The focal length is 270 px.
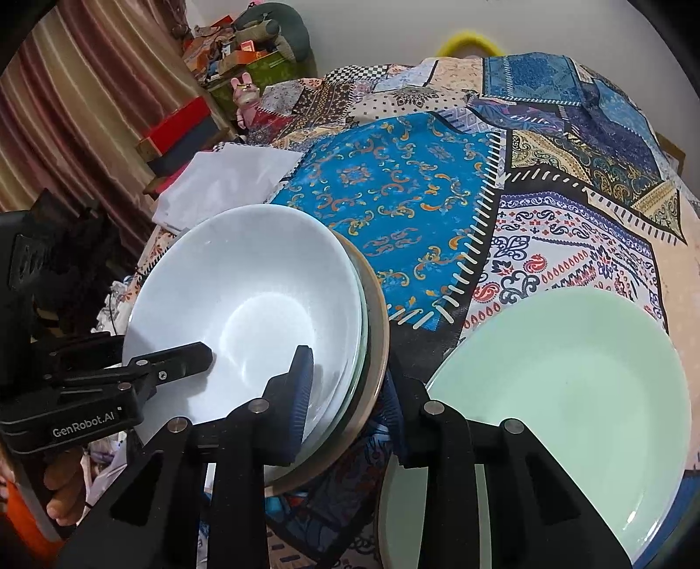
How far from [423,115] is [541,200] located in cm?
17.2

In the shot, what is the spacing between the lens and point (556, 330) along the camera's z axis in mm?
102

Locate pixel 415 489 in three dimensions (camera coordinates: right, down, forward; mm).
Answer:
(30, 81, 85)

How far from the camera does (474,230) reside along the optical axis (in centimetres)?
18.0

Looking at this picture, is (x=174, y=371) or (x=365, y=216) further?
(x=365, y=216)

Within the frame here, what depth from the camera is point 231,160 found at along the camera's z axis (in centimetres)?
57.6

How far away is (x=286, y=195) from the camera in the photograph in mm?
246

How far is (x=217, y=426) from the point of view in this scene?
0.231ft

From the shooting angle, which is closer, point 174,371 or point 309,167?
point 174,371

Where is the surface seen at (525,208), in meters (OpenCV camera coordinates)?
(0.142, -0.064, 0.169)

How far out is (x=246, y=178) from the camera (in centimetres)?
54.0

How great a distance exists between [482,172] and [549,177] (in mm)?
66

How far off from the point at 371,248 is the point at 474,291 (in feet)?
0.267

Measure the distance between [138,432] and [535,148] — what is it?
0.383 metres

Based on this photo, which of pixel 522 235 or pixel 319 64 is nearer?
pixel 522 235

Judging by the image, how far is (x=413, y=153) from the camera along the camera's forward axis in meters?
0.247

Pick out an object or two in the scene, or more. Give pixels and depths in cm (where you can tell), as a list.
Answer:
- patchwork cloth (416, 197): 21.4 cm
- green plate (568, 394)

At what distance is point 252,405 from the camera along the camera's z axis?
7.6 cm
